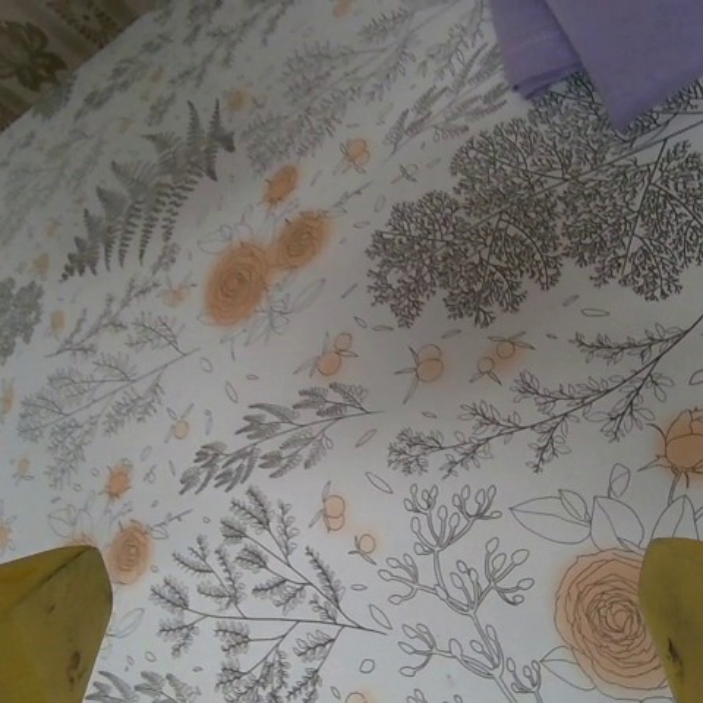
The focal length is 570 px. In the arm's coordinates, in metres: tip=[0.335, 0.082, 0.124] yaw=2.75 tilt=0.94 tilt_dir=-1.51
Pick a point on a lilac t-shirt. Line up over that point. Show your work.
Lilac t-shirt: at (642, 44)
Where the gripper would land: (549, 568)
Gap right in the image: about 0.061 m
Gap up in the image: about 0.162 m
Image right, in the arm's axes = (cos(yaw), sin(yaw)) = (cos(2.75), sin(2.75)) = (-0.924, 0.382)
Image up, in the arm's axes = (-sin(yaw), cos(yaw)) = (-0.382, -0.924)
Move = gap right * image right + gap up * image up = 0.061 * (-0.924, 0.382) + 0.162 * (-0.382, -0.924) = (-0.118, -0.126) m
Target = tip + move = (0.335, 0.082) + (-0.118, -0.126) = (0.217, -0.044) m
Distance to move = sqrt((-0.118)^2 + (-0.126)^2) = 0.173 m
Lined up before moving (within 0.02 m)? 0.173 >= 0.02, so no
